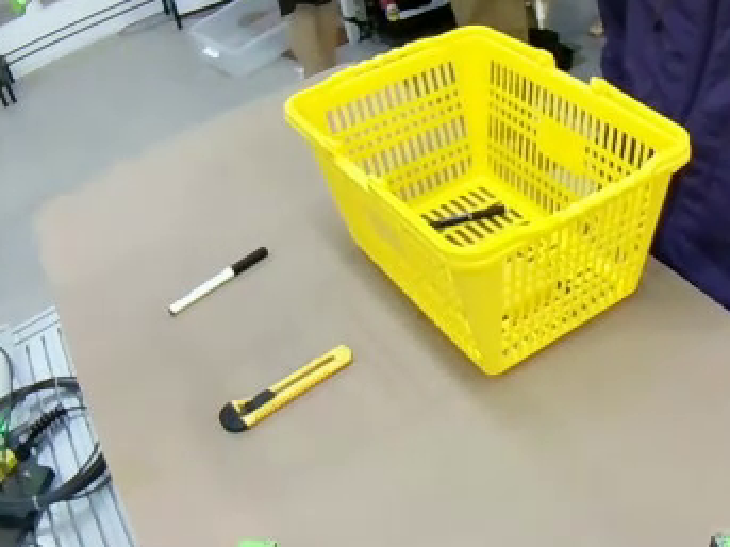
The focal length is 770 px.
Of the spot at pixel x=58, y=245 and the spot at pixel x=90, y=11, the one with the larger depth is the spot at pixel x=90, y=11.
In this image, the depth of the spot at pixel x=154, y=286 is roughly 92 cm.
Seen from the camera, the spot at pixel x=224, y=15 lies at a depth of 368 cm.
Seen from the camera, the spot at pixel x=160, y=11 lies at a depth of 433 cm.
